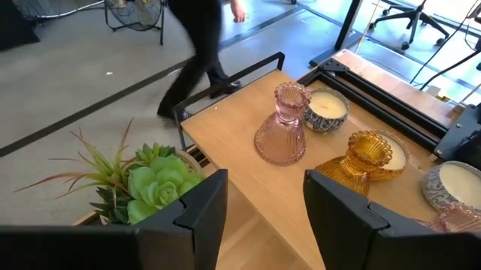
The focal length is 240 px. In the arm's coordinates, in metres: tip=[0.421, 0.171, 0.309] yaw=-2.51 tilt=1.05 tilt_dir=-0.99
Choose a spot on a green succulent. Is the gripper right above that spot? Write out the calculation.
Green succulent: pixel (161, 181)
Going straight down, the gripper lands at: (240, 265)
Gap right in the image ~ -0.091 m
Gap up in the image ~ 0.084 m
Image right, in the arm's axes = (cos(yaw), sin(yaw)) = (cos(-2.51), sin(-2.51)) = (-0.807, -0.590)
Image up, in the arm's axes = (-sin(yaw), cos(yaw)) = (0.590, -0.807)
Move = gap right * image right + gap up * image up = -0.091 * (-0.807, -0.590) + 0.084 * (0.590, -0.807) = (0.123, -0.014) m
New position = tip + move = (0.421, 0.171) + (0.123, -0.014) = (0.544, 0.157) m
Distance to move = sqrt(0.123**2 + (-0.014)**2) = 0.124 m
Lined up (within 0.02 m)? 0.124 >= 0.02, so no
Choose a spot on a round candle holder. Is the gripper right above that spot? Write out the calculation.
Round candle holder: pixel (325, 124)
Going straight down, the gripper lands at: (240, 265)
Gap right in the image ~ 0.111 m
Gap up in the image ~ 0.165 m
Image right, in the arm's axes = (cos(yaw), sin(yaw)) = (cos(-2.51), sin(-2.51)) = (-0.807, -0.590)
Image up, in the arm's axes = (-sin(yaw), cos(yaw)) = (0.590, -0.807)
Move = gap right * image right + gap up * image up = 0.111 * (-0.807, -0.590) + 0.165 * (0.590, -0.807) = (0.008, -0.199) m
New position = tip + move = (0.421, 0.171) + (0.008, -0.199) = (0.429, -0.028) m
Distance to move = sqrt(0.008**2 + (-0.199)**2) = 0.199 m
Lined up (within 0.02 m)? 0.199 >= 0.02, so no
